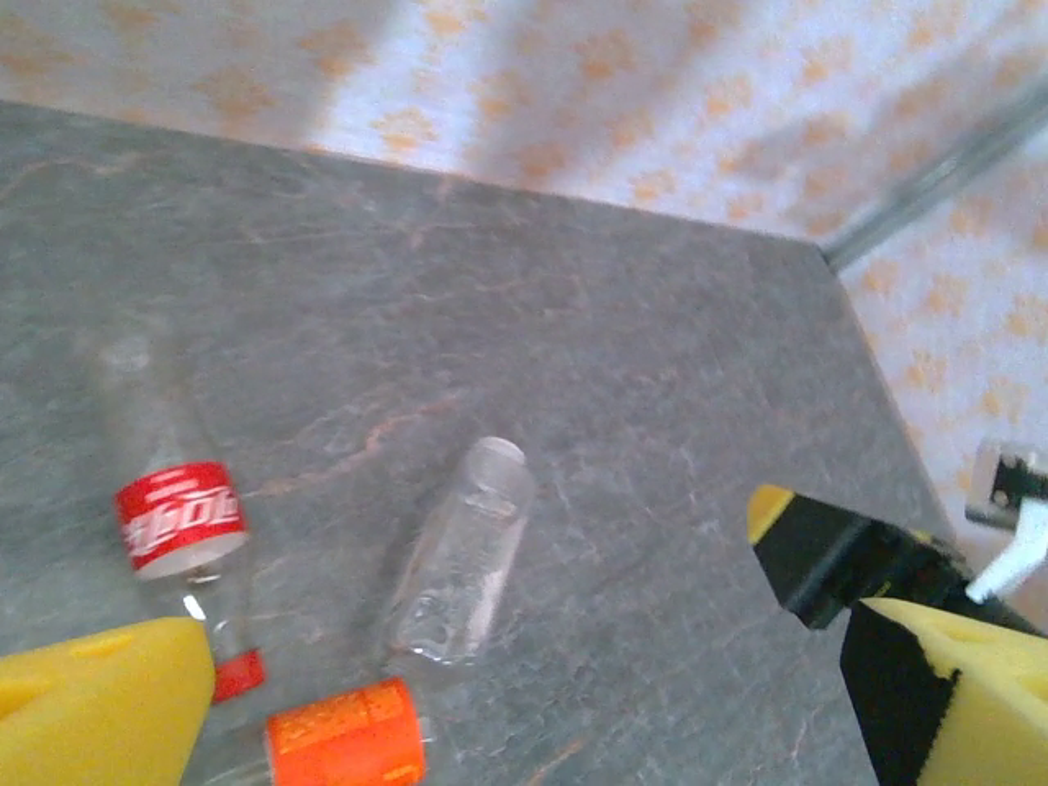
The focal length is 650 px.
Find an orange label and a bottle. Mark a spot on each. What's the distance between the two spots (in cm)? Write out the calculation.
Orange label: pixel (357, 737), depth ~ 33.9 cm
Bottle: pixel (180, 514), depth ~ 34.8 cm
Gap in the image plane ~ 15.2 cm
Depth gap = 34.8 - 33.9 = 0.9 cm
Straight-line distance = sqrt(gap in the image plane**2 + depth gap**2) = sqrt(15.2**2 + 0.9**2) = 15.2 cm
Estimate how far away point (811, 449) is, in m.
0.691
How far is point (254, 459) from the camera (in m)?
0.438
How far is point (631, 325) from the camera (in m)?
0.656
